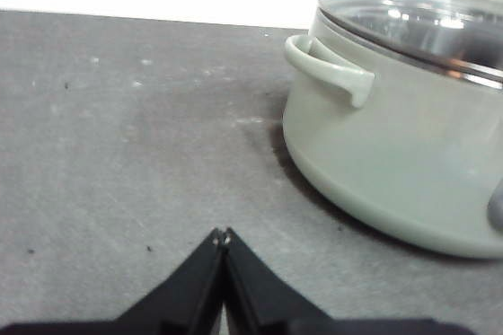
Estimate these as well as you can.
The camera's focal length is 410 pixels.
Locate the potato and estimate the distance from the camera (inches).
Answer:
The camera can't see the potato from here.
Where in the image can you see the pot?
Answer:
[395, 132]
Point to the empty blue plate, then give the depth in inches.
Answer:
The camera can't see the empty blue plate from here.
